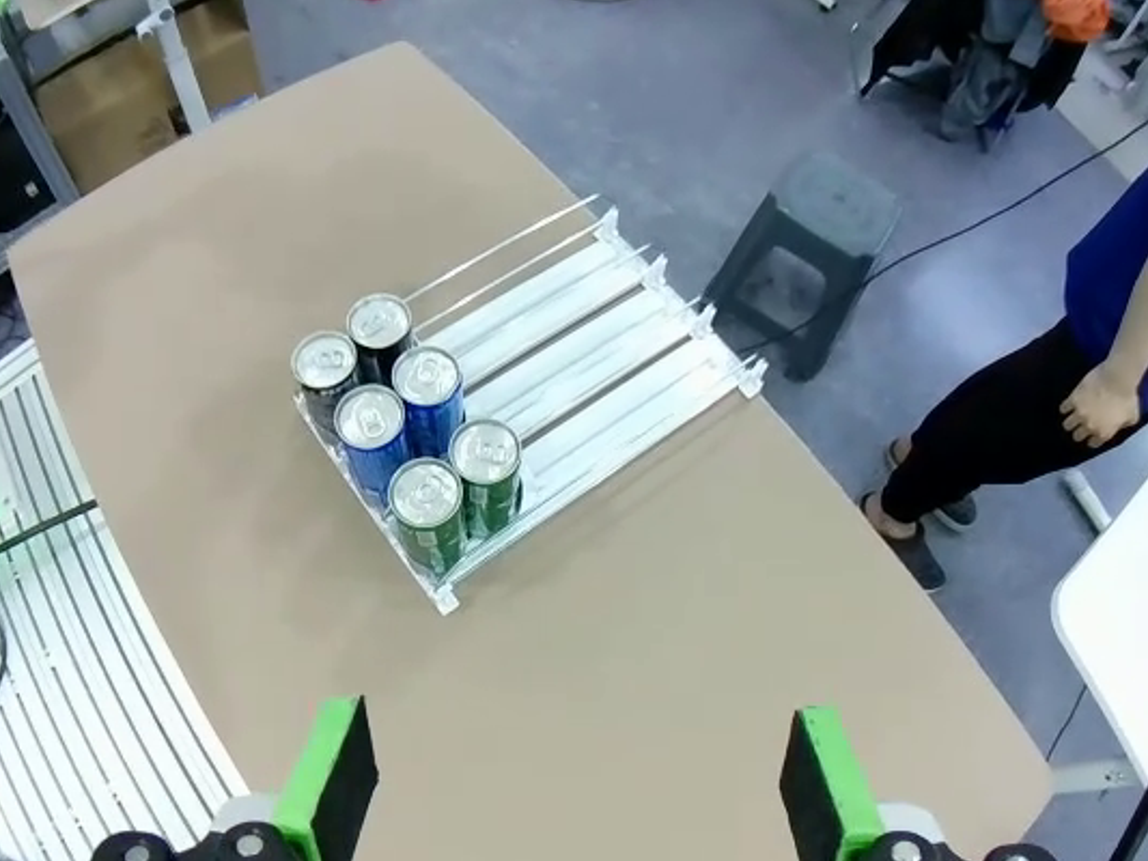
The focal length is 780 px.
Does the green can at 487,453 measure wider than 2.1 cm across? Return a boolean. true
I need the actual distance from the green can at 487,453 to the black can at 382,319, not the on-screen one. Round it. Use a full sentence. The estimated distance from the black can at 382,319 to the green can at 487,453 is 15 cm.
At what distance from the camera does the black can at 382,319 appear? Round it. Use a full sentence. The range from the camera to the black can at 382,319 is 60 cm.
